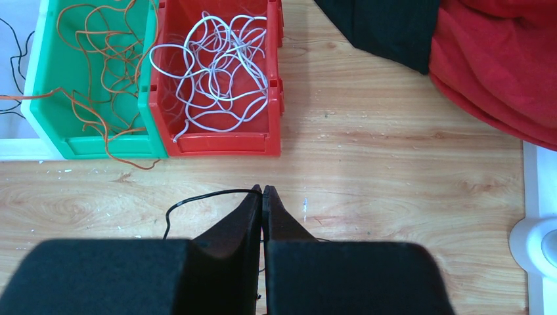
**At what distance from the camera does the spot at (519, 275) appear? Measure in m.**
~0.272m.

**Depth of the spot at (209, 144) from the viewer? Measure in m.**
~0.287m.

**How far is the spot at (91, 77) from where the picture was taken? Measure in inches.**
~13.1in.

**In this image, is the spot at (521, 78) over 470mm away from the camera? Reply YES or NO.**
NO.

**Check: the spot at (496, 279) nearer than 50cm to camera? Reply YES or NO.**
YES.

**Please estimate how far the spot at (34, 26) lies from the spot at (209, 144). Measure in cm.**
~26.6cm.

